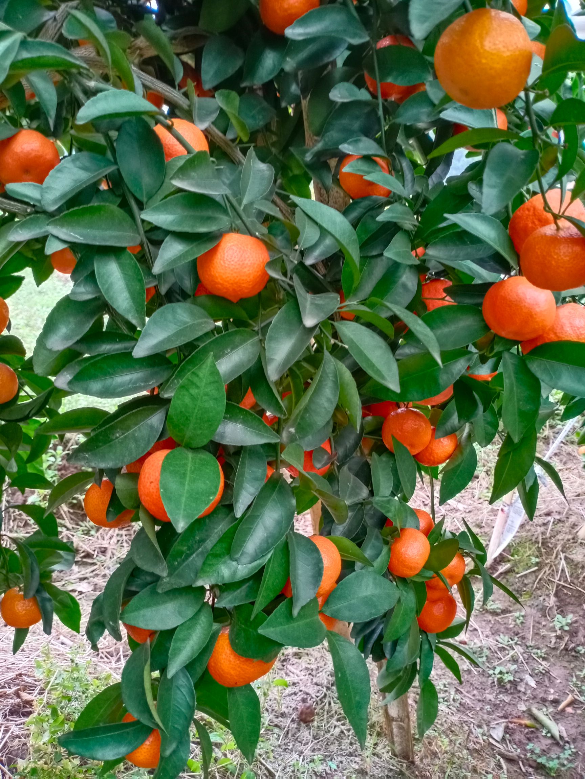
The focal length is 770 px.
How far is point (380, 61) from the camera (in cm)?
66.2
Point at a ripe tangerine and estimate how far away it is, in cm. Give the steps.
Pixel: (235, 267)
Endpoints: (201, 280), (268, 254)
Size in pixels = √((268 - 201)² + (280 - 254)²) = 72 px
Actual size ≈ 5.6 cm
Distance = focal length · actual size / size in pixels = 770 · 5.6 / 72 = 59.9 cm
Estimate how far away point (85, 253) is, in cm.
60.3
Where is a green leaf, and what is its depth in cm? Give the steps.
Pixel: (350, 682)
Endpoints: (336, 633), (363, 747)
Size in pixels = √((363 - 336)² + (747 - 633)²) = 117 px
Actual size ≈ 10.1 cm
Distance = focal length · actual size / size in pixels = 770 · 10.1 / 117 = 66.5 cm
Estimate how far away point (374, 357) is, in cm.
58.3
